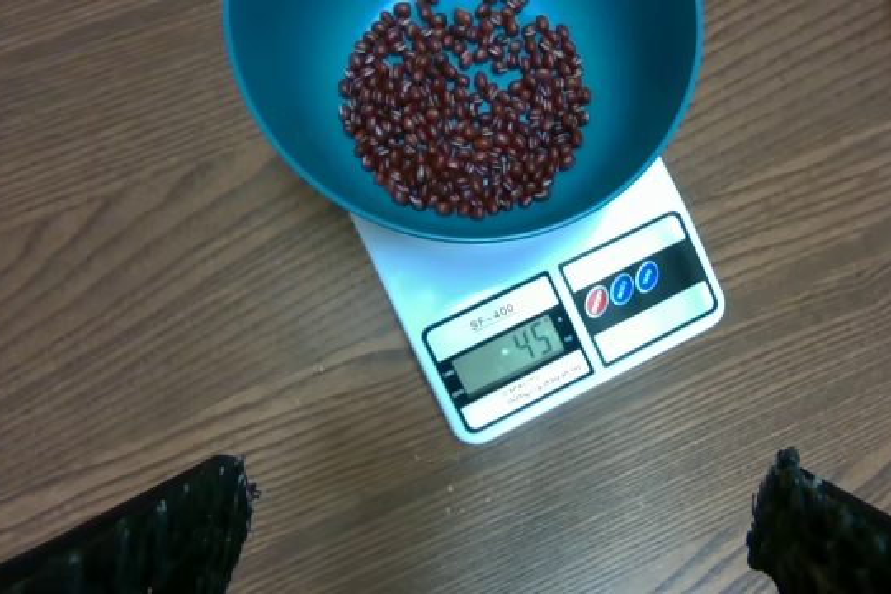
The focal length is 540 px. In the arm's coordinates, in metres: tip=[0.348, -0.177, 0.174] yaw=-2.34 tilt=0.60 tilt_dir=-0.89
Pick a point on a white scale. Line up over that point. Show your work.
White scale: pixel (410, 282)
Where the gripper would land: (479, 415)
Offset right in the image ~ -0.034 m
Offset up in the image ~ 0.061 m
Image right, in the arm's axes = (cos(yaw), sin(yaw)) = (cos(-2.34), sin(-2.34)) = (-0.696, -0.718)
Image up, in the arm's axes = (-sin(yaw), cos(yaw)) = (0.718, -0.696)
Move = offset right * image right + offset up * image up = -0.034 * (-0.696, -0.718) + 0.061 * (0.718, -0.696) = (0.067, -0.018) m
Target = tip + move = (0.348, -0.177) + (0.067, -0.018) = (0.415, -0.195) m
Length of the move = sqrt(0.067**2 + (-0.018)**2) = 0.069 m
Lined up before moving (within 0.02 m)? 0.069 >= 0.02, so no
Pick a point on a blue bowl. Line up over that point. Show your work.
Blue bowl: pixel (644, 99)
Where the gripper would land: (479, 415)
Offset right in the image ~ 0.064 m
Offset up in the image ~ 0.133 m
Image right, in the arm's axes = (cos(yaw), sin(yaw)) = (cos(-2.34), sin(-2.34)) = (-0.696, -0.718)
Image up, in the arm's axes = (-sin(yaw), cos(yaw)) = (0.718, -0.696)
Move = offset right * image right + offset up * image up = 0.064 * (-0.696, -0.718) + 0.133 * (0.718, -0.696) = (0.051, -0.139) m
Target = tip + move = (0.348, -0.177) + (0.051, -0.139) = (0.399, -0.316) m
Length of the move = sqrt(0.051**2 + (-0.139)**2) = 0.148 m
Lined up before moving (within 0.02 m)? 0.148 >= 0.02, so no
